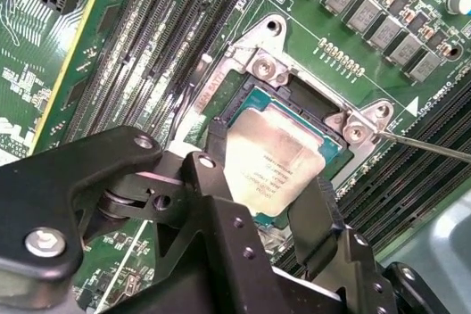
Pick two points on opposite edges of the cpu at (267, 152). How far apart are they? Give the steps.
Actual size ≈ 4.5 cm
Edges: (231, 117), (304, 188)
Size in the image = √((304 - 231)² + (188 - 117)²) = 102 px
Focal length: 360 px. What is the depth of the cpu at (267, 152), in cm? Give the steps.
Distance = focal length · actual size / size in the image = 360 · 4.5 / 102 = 15.9 cm
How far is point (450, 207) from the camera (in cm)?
17.2
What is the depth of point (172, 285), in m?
0.070
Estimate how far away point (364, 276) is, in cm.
9.4
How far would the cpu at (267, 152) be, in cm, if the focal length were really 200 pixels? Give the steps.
Distance = focal length · actual size / size in the image = 200 · 4.5 / 102 = 8.8 cm
